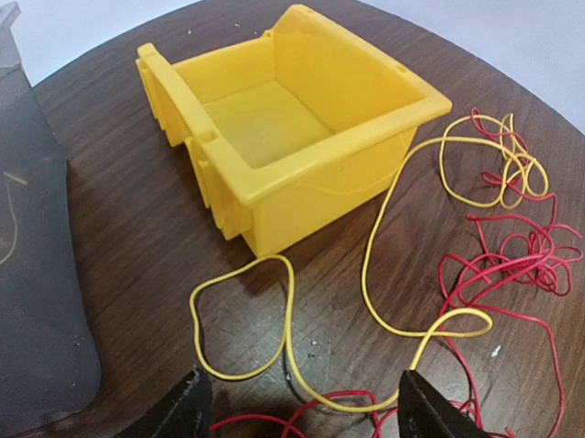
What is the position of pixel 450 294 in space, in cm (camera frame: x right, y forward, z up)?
(9.5, 16.6, -4.5)

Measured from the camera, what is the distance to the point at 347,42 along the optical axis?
166 millimetres

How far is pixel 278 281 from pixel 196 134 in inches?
3.55

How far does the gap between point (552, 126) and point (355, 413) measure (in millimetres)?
388

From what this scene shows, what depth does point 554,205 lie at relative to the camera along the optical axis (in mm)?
209

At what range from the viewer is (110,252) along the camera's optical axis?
169 mm

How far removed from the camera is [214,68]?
21.9 centimetres

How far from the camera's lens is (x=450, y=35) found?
372 millimetres

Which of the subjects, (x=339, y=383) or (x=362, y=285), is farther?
(x=362, y=285)

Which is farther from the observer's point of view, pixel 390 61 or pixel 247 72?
pixel 247 72

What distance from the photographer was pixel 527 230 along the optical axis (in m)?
0.193

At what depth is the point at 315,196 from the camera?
0.141 m

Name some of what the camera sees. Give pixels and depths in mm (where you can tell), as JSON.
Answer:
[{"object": "yellow bin", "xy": [303, 173], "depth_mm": 107}, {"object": "red wires", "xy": [528, 260]}]

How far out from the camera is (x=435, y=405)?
6.5 cm

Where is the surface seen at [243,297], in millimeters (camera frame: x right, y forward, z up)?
(-26, 161, -42)

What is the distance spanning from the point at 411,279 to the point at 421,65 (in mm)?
261

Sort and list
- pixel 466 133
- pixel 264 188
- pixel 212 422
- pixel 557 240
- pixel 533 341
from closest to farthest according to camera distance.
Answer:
1. pixel 264 188
2. pixel 212 422
3. pixel 533 341
4. pixel 557 240
5. pixel 466 133

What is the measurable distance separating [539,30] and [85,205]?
0.549m
